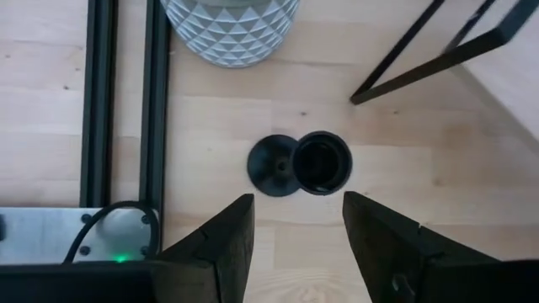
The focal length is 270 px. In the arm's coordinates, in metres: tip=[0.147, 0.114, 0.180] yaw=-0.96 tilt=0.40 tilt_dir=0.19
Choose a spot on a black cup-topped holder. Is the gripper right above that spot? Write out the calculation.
Black cup-topped holder: at (306, 164)
Going straight down, the gripper lands at: (251, 175)
Error right in the picture: about 0.015 m
Error up in the picture: about 0.014 m
Picture right, in the arm's axes = (cos(yaw), sin(yaw)) = (cos(-0.96), sin(-0.96)) = (0.574, -0.819)
Picture up, in the arm's axes = (-sin(yaw), cos(yaw)) = (0.819, 0.574)
Move = error right * picture right + error up * picture up = 0.015 * (0.574, -0.819) + 0.014 * (0.819, 0.574) = (0.020, -0.004) m
Target = tip + move = (0.147, 0.114) + (0.020, -0.004) = (0.167, 0.110) m
Distance to move = sqrt(0.020^2 + (-0.004)^2) = 0.02040 m
Lined up (within 0.02 m)? 0.02040 >= 0.02, so no
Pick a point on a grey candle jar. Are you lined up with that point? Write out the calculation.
Grey candle jar: at (232, 30)
Going straight down, the gripper lands at: (251, 175)
Error right in the picture: about -0.024 m
Error up in the picture: about 0.113 m
Picture right, in the arm's axes = (cos(yaw), sin(yaw)) = (cos(-0.96), sin(-0.96)) = (0.574, -0.819)
Picture up, in the arm's axes = (-sin(yaw), cos(yaw)) = (0.819, 0.574)
Move = error right * picture right + error up * picture up = -0.024 * (0.574, -0.819) + 0.113 * (0.819, 0.574) = (0.079, 0.085) m
Target = tip + move = (0.147, 0.114) + (0.079, 0.085) = (0.226, 0.199) m
Distance to move = sqrt(0.079^2 + 0.085^2) = 0.116 m
Lined up (within 0.02 m)? 0.116 >= 0.02, so no
